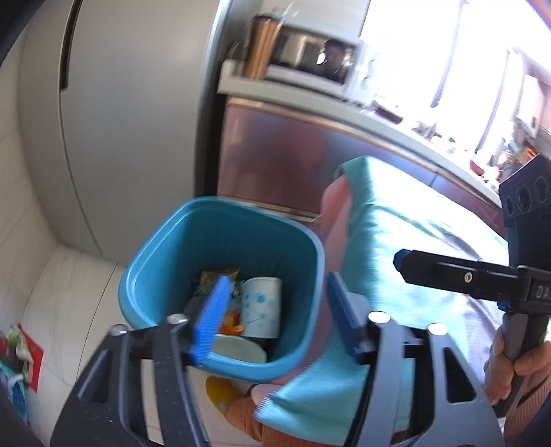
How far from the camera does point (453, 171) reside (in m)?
0.573

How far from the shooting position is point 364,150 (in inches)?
21.84

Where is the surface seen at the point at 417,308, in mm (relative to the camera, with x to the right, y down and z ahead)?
(127, 77, 149)

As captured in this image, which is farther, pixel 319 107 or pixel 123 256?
pixel 123 256

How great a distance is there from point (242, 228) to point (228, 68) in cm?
42.0

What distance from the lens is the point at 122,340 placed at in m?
0.055

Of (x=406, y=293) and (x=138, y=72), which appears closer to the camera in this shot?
(x=406, y=293)

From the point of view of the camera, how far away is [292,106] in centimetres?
48.8

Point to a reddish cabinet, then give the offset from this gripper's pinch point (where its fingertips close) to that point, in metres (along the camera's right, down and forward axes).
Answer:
(276, 151), offset (-0.003, -0.233, 0.438)

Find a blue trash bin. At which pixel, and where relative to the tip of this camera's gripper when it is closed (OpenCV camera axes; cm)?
(158, 254), offset (-13.8, 0.3, 8.8)

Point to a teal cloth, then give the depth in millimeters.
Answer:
[386,248], 203 millimeters

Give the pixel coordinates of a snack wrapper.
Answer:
(217, 277)

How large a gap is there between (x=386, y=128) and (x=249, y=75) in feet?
1.361

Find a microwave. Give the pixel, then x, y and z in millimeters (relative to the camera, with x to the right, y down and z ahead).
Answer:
[310, 58], at (109, -540, 538)

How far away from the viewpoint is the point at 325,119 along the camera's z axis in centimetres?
50.7

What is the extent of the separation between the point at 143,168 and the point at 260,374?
1.839 feet

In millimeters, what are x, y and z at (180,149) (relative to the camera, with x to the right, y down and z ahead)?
(-236, -179, 458)

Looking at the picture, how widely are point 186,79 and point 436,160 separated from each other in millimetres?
778

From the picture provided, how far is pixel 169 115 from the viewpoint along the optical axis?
0.396 metres

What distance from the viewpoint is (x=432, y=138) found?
37.50 inches

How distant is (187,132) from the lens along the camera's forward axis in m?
0.431

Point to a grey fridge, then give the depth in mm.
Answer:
(131, 113), 377 mm

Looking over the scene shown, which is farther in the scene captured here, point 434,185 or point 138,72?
point 434,185
